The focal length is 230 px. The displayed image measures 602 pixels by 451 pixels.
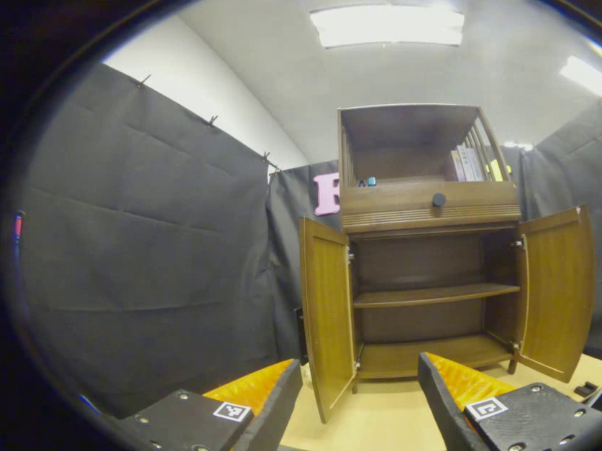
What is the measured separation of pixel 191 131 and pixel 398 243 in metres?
1.234

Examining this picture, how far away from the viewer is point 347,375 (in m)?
0.502

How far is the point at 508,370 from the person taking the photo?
34.9 centimetres

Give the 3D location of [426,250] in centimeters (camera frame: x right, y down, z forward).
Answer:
(48.0, 11.0, 78.9)

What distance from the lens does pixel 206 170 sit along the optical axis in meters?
1.162

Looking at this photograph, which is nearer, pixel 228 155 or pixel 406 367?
pixel 406 367

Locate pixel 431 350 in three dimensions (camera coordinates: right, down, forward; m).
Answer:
(0.430, 0.501, 0.594)

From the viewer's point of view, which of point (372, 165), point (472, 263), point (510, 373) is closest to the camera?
point (510, 373)

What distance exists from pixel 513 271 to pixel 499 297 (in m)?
0.152

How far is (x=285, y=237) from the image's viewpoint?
1.479m

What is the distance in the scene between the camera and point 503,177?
504 mm

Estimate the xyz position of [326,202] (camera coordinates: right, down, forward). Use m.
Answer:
(0.154, -0.162, 1.432)

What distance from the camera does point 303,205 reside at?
1.511 meters

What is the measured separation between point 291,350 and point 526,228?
1.417 metres

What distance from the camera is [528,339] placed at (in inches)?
12.80

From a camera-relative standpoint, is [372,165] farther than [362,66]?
No

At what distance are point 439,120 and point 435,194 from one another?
460mm

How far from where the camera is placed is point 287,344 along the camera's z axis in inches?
50.05

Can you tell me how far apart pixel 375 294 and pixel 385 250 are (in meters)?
0.209

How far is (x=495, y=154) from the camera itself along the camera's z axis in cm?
52.4

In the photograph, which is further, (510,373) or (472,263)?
(472,263)

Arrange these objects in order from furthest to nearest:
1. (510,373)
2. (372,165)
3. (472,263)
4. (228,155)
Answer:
(228,155) → (372,165) → (472,263) → (510,373)

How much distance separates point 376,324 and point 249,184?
1235mm
